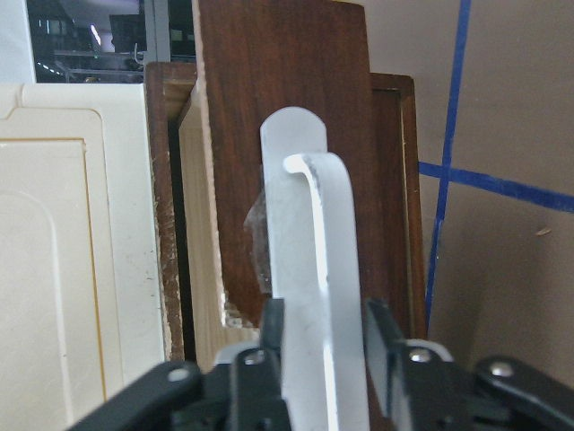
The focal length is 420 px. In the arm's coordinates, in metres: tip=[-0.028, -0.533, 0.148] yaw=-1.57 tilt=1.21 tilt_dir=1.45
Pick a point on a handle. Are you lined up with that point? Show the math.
Handle: pixel (309, 297)
Where the gripper would land if lowered straight down: (325, 315)
Gap right in the picture: about -0.010 m
Gap up in the picture: about 0.005 m
Picture right, in the arm's axes = (cos(yaw), sin(yaw)) = (cos(-1.57), sin(-1.57)) = (0.001, -1.000)
Picture up, in the arm's axes = (-sin(yaw), cos(yaw)) = (1.000, 0.001)
Move = gap right * picture right + gap up * picture up = -0.010 * (0.001, -1.000) + 0.005 * (1.000, 0.001) = (0.005, 0.010) m
Target = tip + move = (-0.028, -0.533) + (0.005, 0.010) = (-0.023, -0.523) m
Distance to move = sqrt(0.005^2 + 0.010^2) = 0.011 m
Lined up (within 0.02 m)? 0.011 < 0.02, so yes
